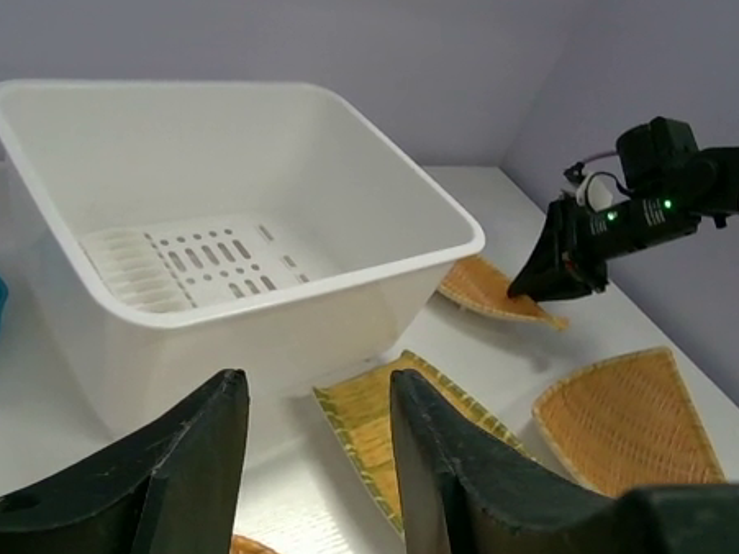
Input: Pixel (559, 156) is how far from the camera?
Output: 103 cm
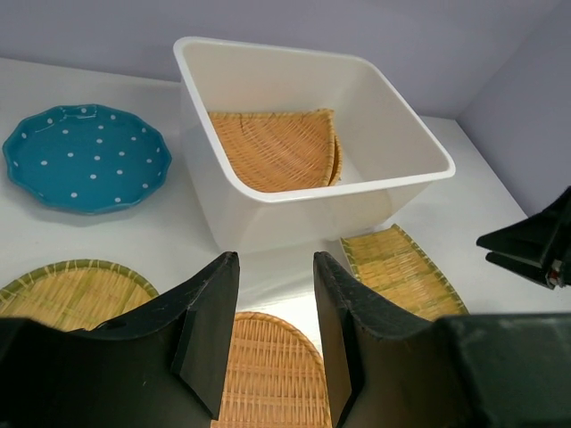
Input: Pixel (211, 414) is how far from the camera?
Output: 10 cm
